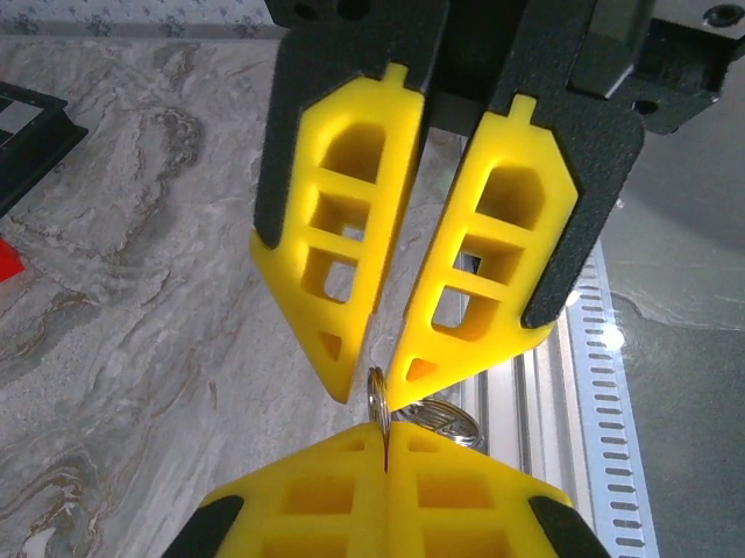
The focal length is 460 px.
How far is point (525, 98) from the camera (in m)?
0.073
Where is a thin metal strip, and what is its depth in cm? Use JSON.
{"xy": [622, 512], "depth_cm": 31.3}
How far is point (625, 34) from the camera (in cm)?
7.0
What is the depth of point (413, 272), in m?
0.415
